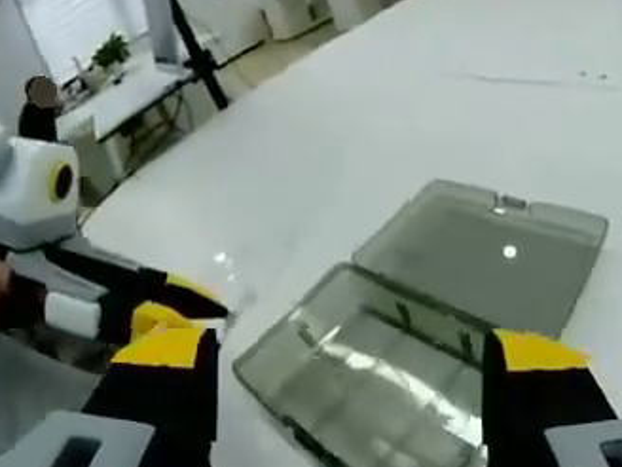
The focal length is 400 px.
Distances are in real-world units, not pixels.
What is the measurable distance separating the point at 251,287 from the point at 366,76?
0.471 metres

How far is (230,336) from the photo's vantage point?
351 millimetres

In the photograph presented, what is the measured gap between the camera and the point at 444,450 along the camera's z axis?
0.677ft

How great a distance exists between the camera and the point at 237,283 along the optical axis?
40.1 centimetres

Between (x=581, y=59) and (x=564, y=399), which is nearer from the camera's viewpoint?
(x=564, y=399)

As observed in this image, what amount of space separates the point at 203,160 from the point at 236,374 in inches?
19.42

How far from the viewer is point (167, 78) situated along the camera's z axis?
0.869 metres

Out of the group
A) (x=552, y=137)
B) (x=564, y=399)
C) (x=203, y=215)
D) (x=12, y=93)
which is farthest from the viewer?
(x=12, y=93)

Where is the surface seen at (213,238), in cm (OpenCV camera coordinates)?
(-11.9, 0.8, 48.1)

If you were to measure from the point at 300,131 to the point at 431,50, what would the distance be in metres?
0.302

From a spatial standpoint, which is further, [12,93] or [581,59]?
[12,93]

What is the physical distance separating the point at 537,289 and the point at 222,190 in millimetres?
443

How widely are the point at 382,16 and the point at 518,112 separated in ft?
2.454

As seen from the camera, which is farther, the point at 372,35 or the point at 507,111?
the point at 372,35

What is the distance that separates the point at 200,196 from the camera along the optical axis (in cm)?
58.0

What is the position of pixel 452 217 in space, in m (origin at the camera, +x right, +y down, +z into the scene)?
(0.114, -0.011, 0.312)

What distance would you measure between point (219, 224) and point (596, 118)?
46.6cm

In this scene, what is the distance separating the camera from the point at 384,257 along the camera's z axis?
1.005ft

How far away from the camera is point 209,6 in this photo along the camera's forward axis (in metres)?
4.243

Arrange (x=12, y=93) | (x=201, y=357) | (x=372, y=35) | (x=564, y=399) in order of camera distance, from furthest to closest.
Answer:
(x=12, y=93) → (x=372, y=35) → (x=201, y=357) → (x=564, y=399)

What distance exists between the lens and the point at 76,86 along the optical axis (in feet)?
10.494

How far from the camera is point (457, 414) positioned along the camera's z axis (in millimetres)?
220

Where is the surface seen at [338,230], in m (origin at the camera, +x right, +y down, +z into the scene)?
(0.027, -0.003, 0.400)
